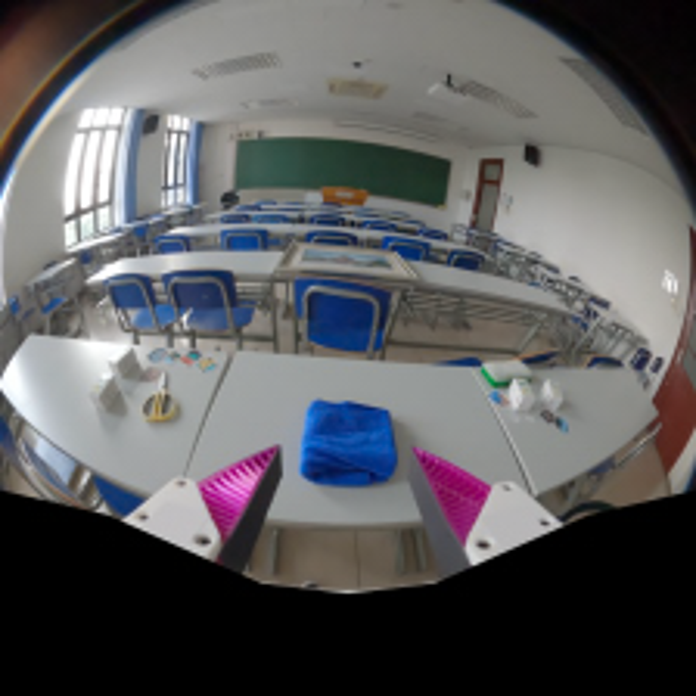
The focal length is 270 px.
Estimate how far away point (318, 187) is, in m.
6.05
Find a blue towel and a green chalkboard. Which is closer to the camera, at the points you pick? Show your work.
Blue towel: pixel (346, 442), depth ≈ 40.6 cm
Green chalkboard: pixel (274, 163), depth ≈ 547.9 cm
Depths: 40.6 < 547.9
Closer to the camera: blue towel
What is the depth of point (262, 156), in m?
5.32
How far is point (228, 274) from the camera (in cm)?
103.8
